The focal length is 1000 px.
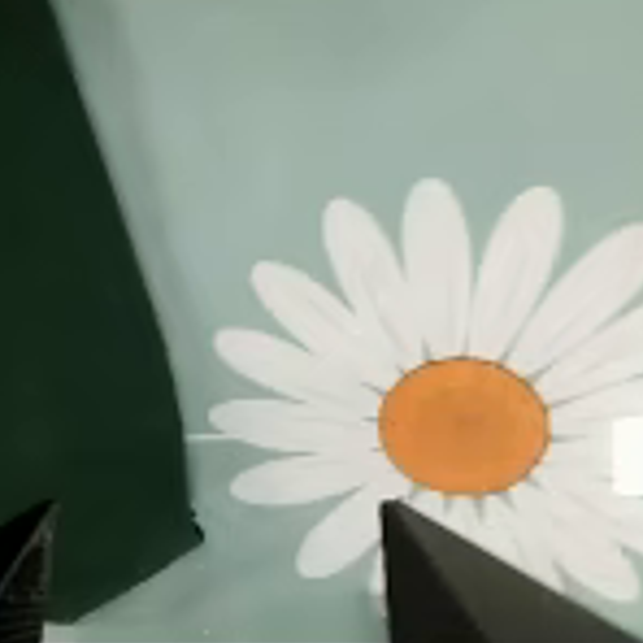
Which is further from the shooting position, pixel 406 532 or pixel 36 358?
pixel 36 358

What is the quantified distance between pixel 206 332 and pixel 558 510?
95 millimetres

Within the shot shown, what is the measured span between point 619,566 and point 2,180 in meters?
0.17

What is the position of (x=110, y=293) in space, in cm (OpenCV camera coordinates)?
(-5.1, -0.7, 23.6)

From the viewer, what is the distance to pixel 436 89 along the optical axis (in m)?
0.20

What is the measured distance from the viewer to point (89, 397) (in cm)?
25.1

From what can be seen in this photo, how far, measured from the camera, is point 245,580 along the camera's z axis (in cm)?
27.2

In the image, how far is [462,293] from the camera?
0.737 feet

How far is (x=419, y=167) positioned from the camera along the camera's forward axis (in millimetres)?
213

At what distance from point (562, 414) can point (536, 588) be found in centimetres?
8.7

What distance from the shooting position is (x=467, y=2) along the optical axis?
198 mm

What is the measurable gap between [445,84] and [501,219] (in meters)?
0.03

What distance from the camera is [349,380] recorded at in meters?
0.24

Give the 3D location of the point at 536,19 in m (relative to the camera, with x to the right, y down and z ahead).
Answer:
(0.041, -0.058, 0.198)

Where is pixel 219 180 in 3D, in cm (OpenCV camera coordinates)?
(-2.3, -3.1, 22.1)

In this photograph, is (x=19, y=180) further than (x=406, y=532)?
Yes

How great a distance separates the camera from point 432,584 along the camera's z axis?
166 millimetres

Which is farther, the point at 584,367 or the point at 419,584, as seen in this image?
the point at 584,367

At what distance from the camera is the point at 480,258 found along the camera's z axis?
0.22 m

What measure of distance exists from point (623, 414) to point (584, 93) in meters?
0.07

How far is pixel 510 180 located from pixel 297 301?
0.05 metres
